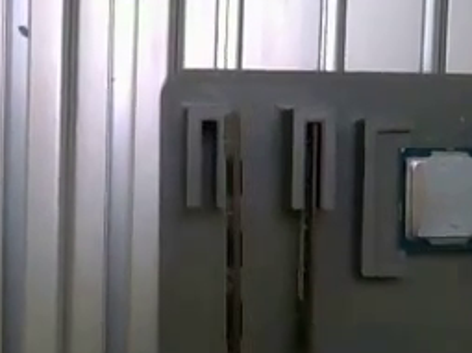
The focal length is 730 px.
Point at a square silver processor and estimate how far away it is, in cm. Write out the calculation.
Location: (448, 200)
Edges: (449, 150), (449, 243)
Size in pixels = 243 − 150 = 93 px
Physical size ≈ 3.3 cm
Depth = focal length × physical size / size in pixels = 730 × 3.3 / 93 = 25.9 cm
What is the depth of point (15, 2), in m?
0.272
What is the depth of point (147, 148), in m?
0.275
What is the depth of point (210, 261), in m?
0.271
